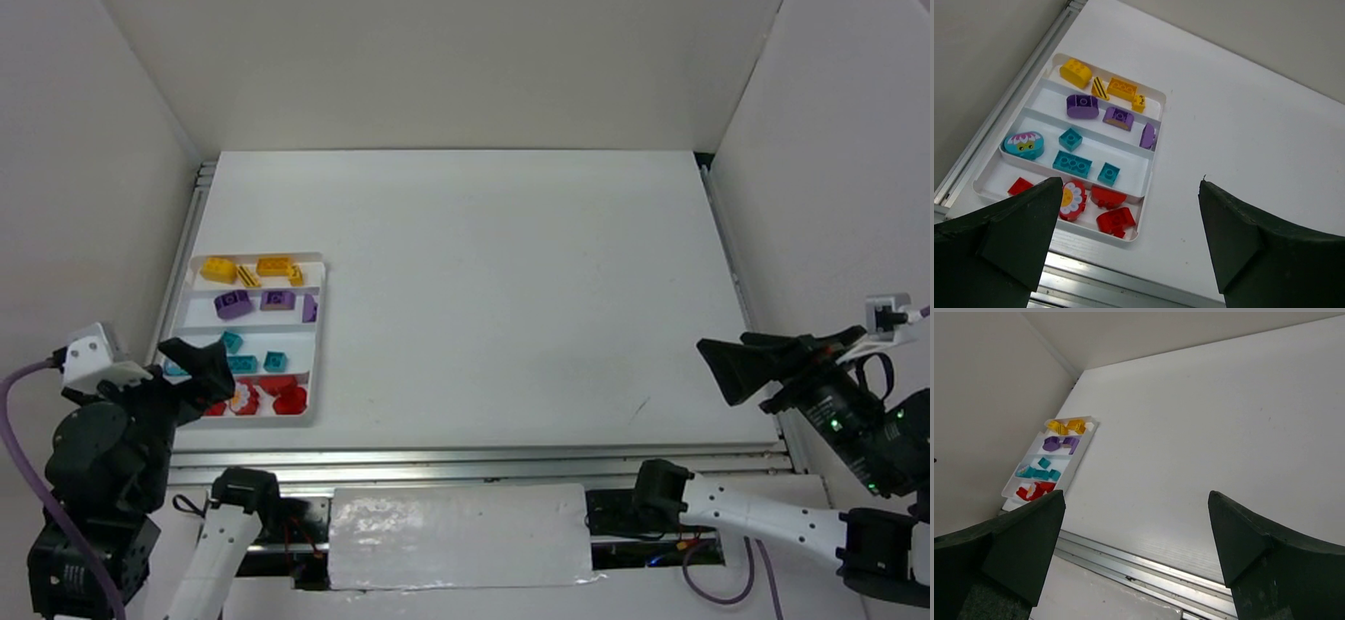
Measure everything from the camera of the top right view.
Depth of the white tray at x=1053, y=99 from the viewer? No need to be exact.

approximately 0.52 m

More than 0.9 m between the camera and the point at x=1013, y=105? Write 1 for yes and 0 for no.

0

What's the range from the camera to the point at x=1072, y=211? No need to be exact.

approximately 0.41 m

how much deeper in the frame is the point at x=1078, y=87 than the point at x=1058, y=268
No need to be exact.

approximately 0.15 m

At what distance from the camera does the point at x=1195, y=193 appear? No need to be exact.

approximately 0.53 m

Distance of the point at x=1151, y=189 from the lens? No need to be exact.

approximately 0.50 m

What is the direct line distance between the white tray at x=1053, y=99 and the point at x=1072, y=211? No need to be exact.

approximately 0.25 m

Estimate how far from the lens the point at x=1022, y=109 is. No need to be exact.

approximately 0.46 m

